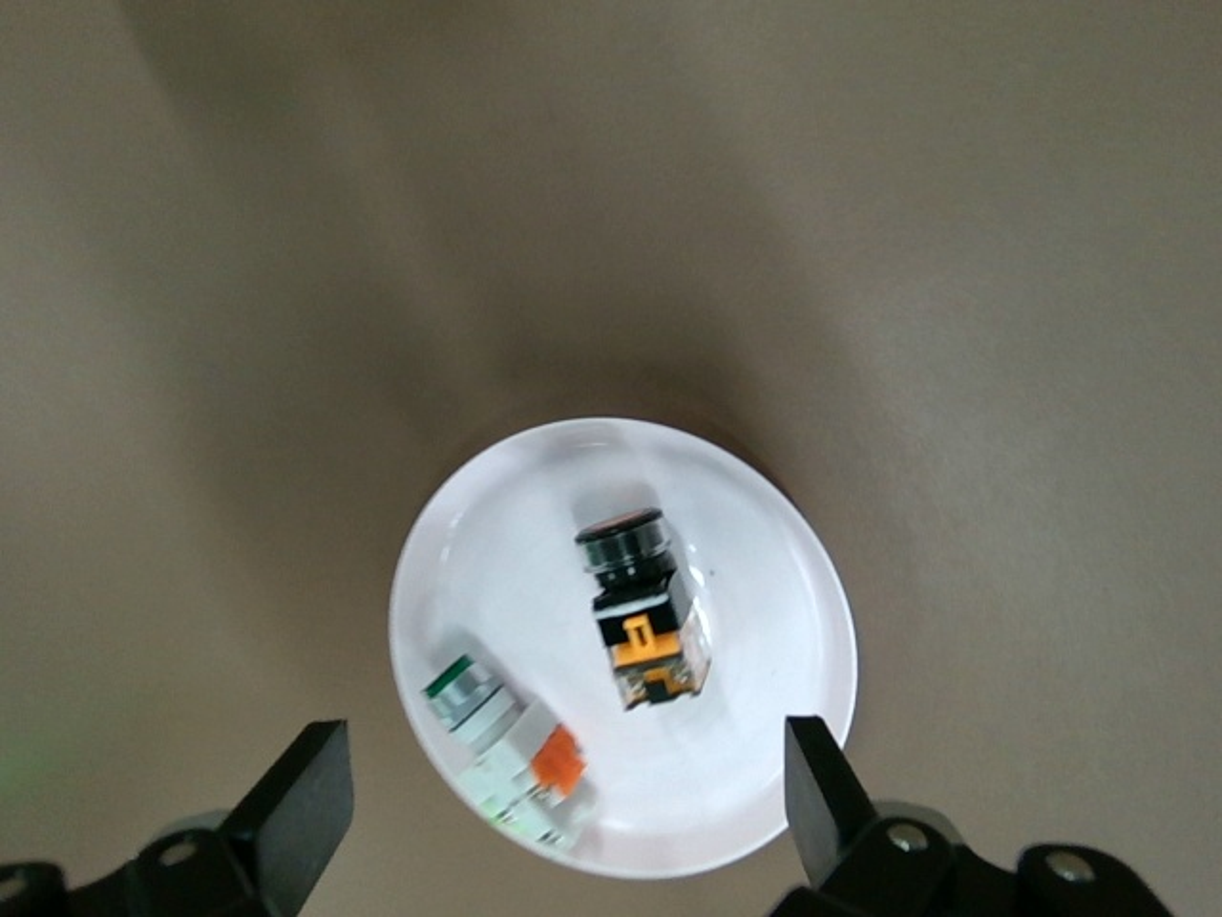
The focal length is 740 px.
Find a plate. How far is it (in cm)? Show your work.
Position in the image: (766, 554)
Endpoints: (491, 826), (747, 467)
Size in pixels = √((747 - 491)² + (826 - 467)²) = 441 px
Actual size ≈ 17.2 cm
Distance = focal length × actual size / size in pixels = 740 × 17.2 / 441 = 28.9 cm
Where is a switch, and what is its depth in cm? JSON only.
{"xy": [499, 746], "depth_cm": 28.1}
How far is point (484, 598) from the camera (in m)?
0.306
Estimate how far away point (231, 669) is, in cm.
34.9
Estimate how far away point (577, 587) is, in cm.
29.5
